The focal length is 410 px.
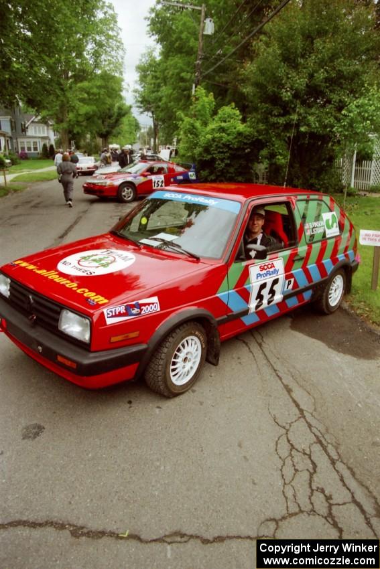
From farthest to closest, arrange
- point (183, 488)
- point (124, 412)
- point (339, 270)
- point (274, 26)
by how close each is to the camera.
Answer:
point (274, 26), point (339, 270), point (124, 412), point (183, 488)

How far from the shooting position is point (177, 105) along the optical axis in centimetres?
2847

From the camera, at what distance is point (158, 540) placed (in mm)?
2234

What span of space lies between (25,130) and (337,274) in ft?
226

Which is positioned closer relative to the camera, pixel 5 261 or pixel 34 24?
pixel 5 261

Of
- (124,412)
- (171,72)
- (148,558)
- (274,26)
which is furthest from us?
(171,72)

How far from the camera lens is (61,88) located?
52.1 ft

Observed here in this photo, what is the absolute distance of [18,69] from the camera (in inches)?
523

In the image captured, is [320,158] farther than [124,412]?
Yes

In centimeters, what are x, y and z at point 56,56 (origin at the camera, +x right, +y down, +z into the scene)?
(-486, -831, 1491)

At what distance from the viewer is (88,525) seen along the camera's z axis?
230 centimetres

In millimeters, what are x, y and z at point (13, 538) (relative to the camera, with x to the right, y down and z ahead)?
(-946, 1365, 2197)

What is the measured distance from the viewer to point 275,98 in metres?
13.2

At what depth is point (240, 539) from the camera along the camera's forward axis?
2268 millimetres

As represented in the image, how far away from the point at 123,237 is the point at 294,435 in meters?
2.57

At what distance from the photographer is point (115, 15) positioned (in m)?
41.3

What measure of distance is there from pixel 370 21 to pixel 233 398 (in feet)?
43.9

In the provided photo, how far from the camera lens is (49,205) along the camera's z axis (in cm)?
1455

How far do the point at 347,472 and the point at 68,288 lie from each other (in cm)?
242

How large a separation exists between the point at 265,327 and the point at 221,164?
35.3 feet

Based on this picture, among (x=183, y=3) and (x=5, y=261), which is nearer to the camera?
(x=5, y=261)

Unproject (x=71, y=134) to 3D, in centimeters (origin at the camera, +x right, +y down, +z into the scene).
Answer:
(-1737, -2193, 5994)

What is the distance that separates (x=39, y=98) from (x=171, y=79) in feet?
48.5
